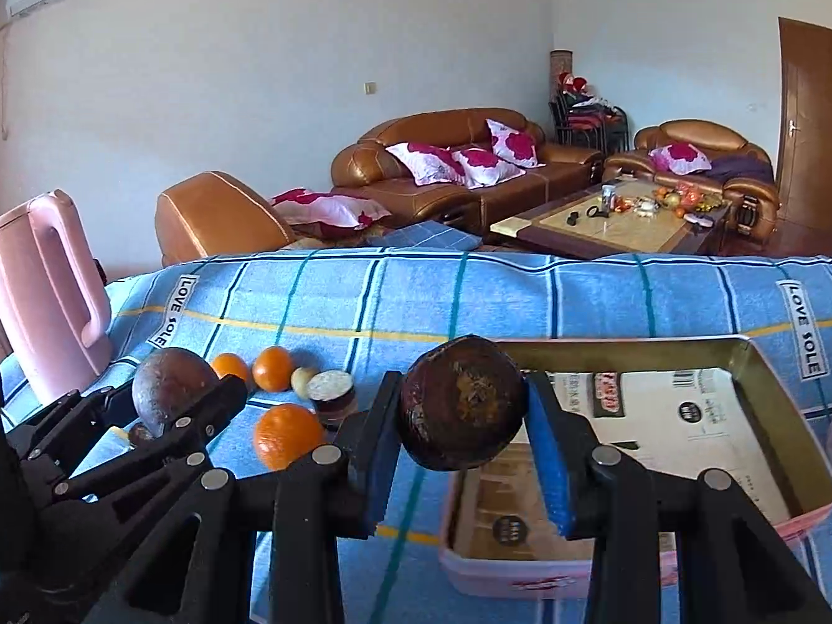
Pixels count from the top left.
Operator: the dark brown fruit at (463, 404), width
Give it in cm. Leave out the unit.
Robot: 4.0
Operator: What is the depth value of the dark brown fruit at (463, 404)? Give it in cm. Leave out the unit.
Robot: 10.0
